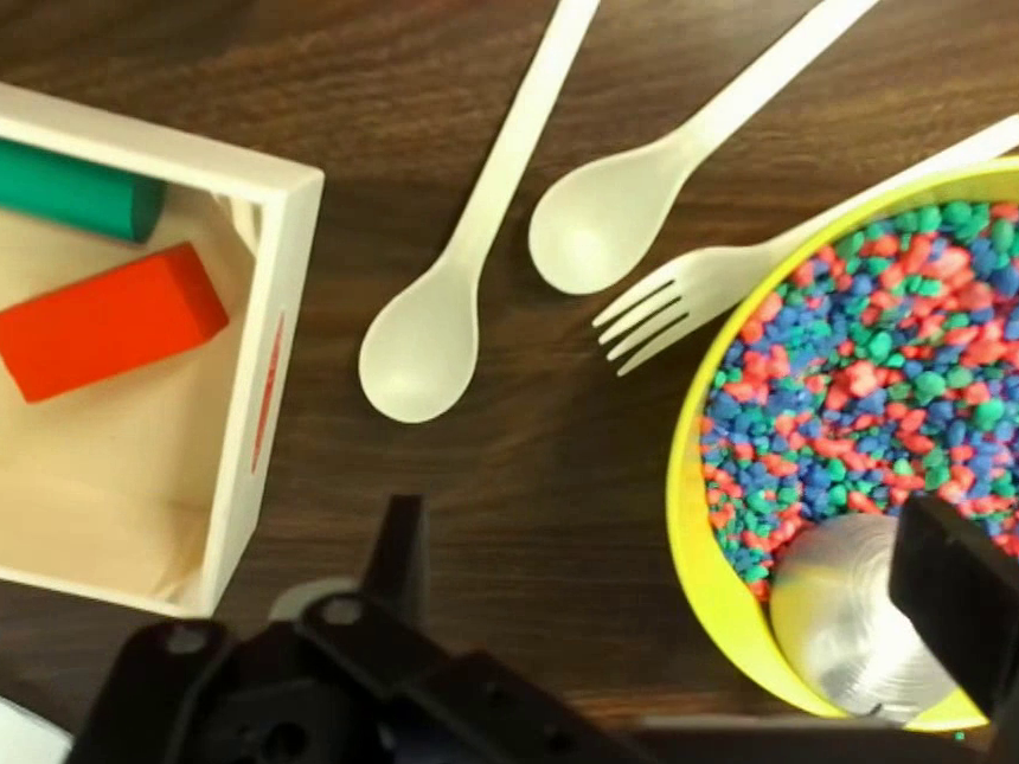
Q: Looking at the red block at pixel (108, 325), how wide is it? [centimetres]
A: 3.0 centimetres.
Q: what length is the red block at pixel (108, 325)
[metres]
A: 0.066 metres.
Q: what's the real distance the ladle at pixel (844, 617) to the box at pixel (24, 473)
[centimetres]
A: 28.2 centimetres.
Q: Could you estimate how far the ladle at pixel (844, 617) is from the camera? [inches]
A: 10.6 inches.
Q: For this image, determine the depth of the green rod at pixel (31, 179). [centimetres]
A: 24.7 centimetres.
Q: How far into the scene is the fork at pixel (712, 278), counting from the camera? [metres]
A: 0.289 metres.
